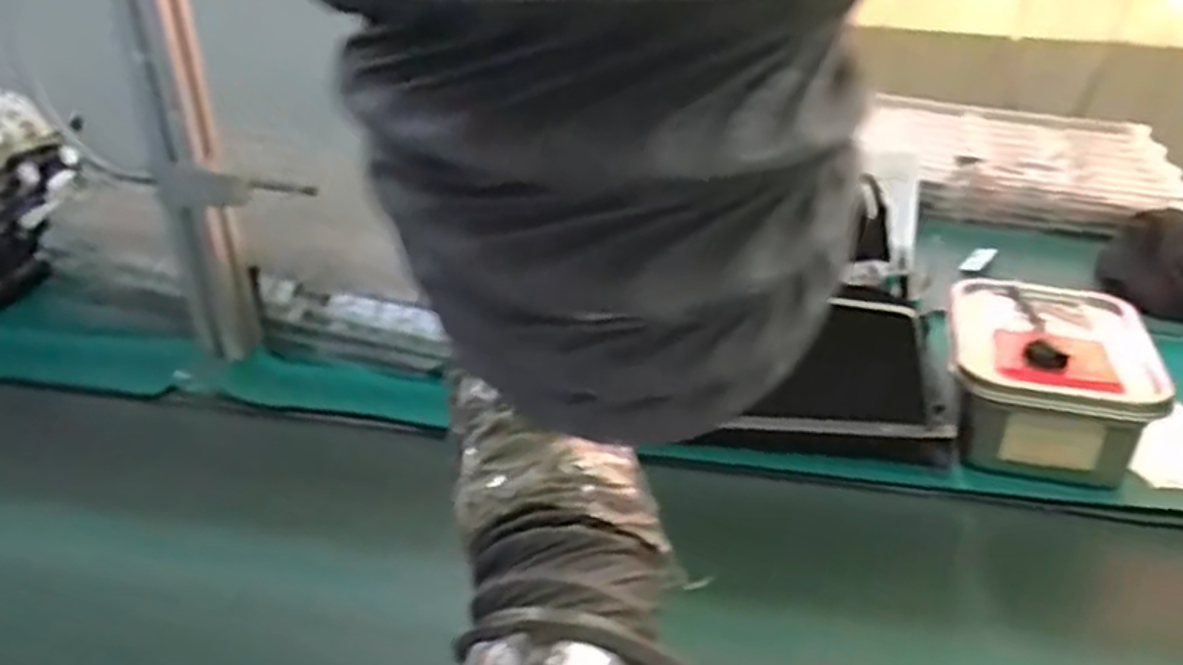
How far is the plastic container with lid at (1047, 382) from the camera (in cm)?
84.2
